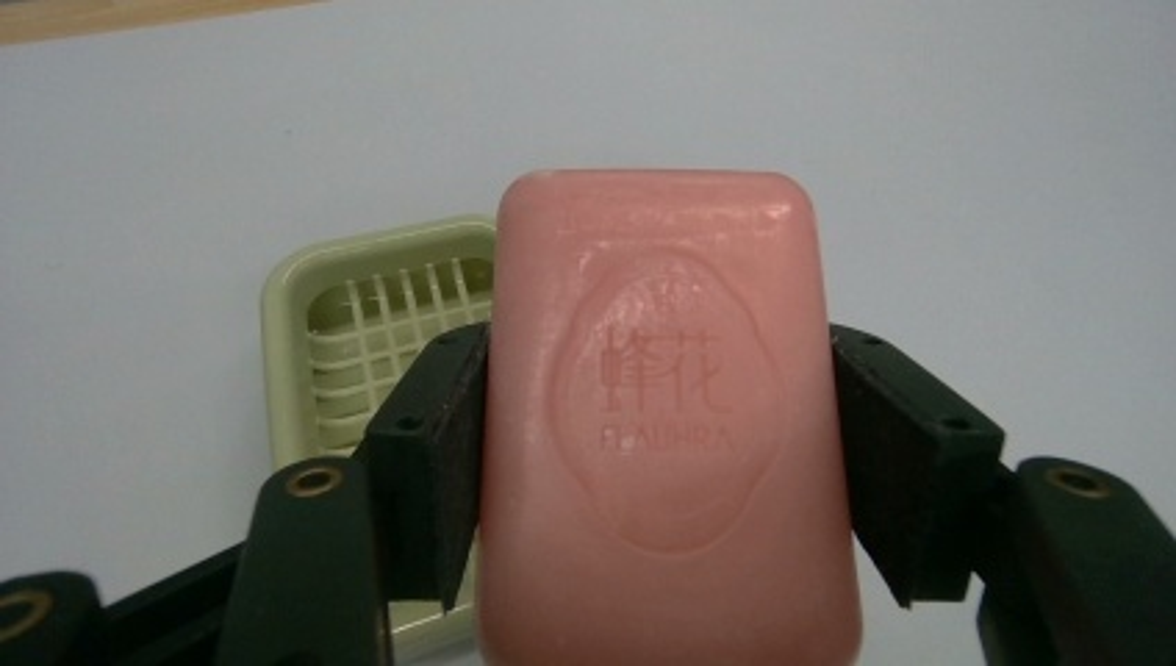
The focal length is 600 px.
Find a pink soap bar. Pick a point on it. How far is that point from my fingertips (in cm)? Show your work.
Where the fingertips would meet: at (639, 373), depth ≈ 11.4 cm
Pink soap bar: at (667, 550), depth ≈ 7.0 cm
Forward = object depth − fingertip depth = 7.0 − 11.4 = -4.4 cm
Right of the fingertips ≈ 0.0 cm
Down from the fingertips ≈ 1.8 cm
Straight-line distance = √(forward² + right² + down²) = √((-4.4)² + 0.0² + 1.8²) = 4.8 cm
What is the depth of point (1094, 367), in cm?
23.2
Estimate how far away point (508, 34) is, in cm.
30.3
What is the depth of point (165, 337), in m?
0.206
